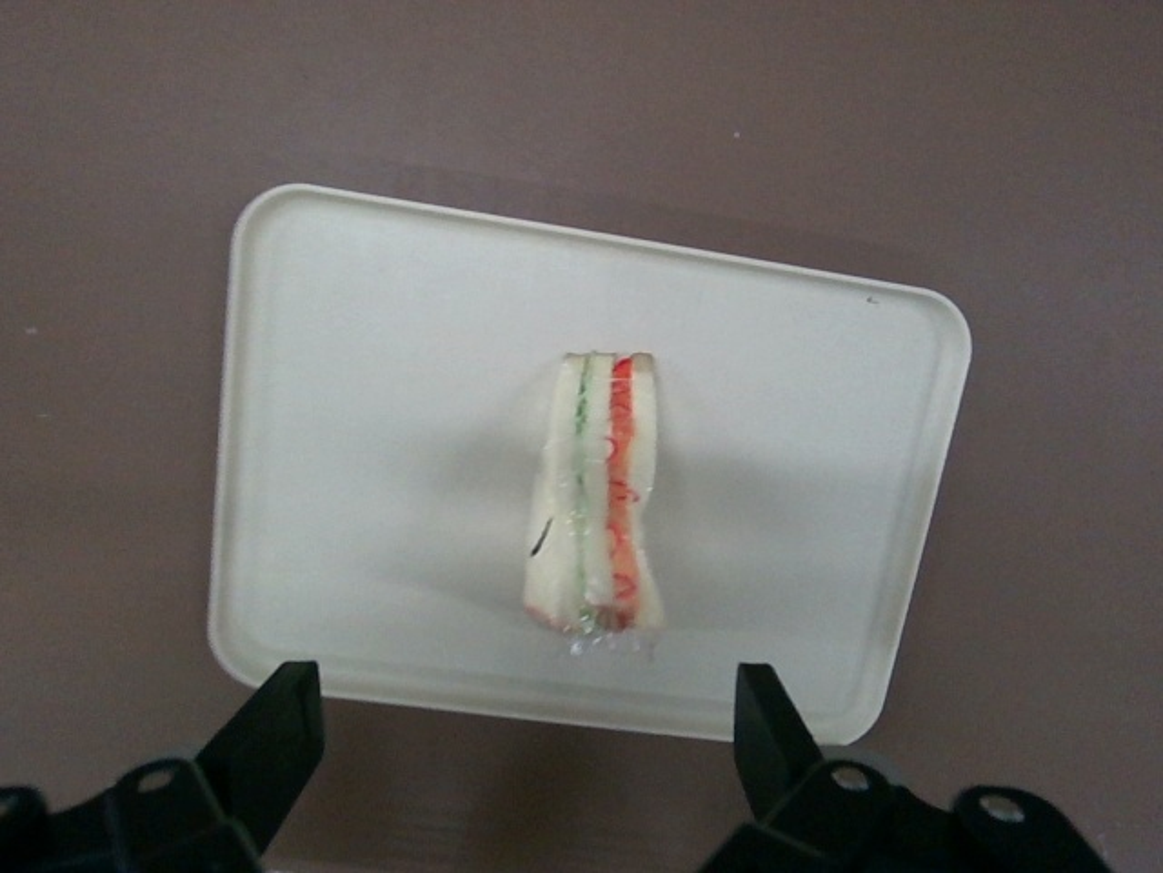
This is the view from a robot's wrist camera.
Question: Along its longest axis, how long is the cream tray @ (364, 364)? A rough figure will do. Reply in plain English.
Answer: 386 millimetres or so.

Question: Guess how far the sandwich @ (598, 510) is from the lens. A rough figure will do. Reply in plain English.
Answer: The depth is 307 millimetres.

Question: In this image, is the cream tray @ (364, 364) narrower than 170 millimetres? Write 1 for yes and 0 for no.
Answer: 0

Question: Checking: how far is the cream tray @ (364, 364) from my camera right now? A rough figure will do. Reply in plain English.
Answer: Roughly 361 millimetres.

